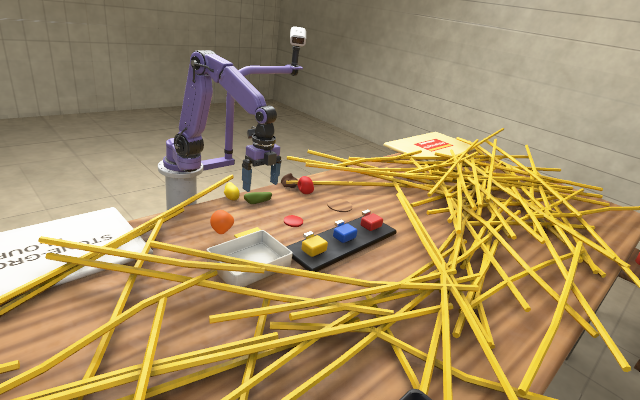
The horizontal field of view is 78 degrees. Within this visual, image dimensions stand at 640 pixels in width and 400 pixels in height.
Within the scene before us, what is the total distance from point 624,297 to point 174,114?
5074mm

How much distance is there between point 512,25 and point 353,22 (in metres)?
2.029

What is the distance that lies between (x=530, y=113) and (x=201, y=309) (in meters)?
3.874

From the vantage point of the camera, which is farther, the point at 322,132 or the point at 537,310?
the point at 322,132

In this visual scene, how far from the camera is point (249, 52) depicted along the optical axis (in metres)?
5.973

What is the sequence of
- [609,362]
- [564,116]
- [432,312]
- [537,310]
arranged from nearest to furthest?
[432,312] < [537,310] < [609,362] < [564,116]

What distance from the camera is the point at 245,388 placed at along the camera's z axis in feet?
2.497

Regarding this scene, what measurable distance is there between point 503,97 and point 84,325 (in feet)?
13.569

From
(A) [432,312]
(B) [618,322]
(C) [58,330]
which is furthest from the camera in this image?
(B) [618,322]

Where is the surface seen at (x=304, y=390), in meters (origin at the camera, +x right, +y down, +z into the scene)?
(-0.031, 0.376, 0.781)

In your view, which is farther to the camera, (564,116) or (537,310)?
(564,116)

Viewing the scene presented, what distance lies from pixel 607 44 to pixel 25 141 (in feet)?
17.468

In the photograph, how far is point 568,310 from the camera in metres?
1.106

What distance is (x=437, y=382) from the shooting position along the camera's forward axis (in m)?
0.878

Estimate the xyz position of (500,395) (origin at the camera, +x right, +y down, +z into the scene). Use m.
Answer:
(0.397, 0.430, 0.870)

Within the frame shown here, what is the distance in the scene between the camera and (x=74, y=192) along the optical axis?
3118 millimetres

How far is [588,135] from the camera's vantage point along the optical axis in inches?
139.87

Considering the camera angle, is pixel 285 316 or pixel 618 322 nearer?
pixel 285 316

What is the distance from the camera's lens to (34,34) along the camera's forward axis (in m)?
4.133

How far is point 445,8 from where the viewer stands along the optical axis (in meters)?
4.216

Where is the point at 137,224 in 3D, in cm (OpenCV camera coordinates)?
(-57.9, 7.8, 125.6)

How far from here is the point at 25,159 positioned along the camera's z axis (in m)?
3.495

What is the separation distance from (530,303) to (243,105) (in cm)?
102.7
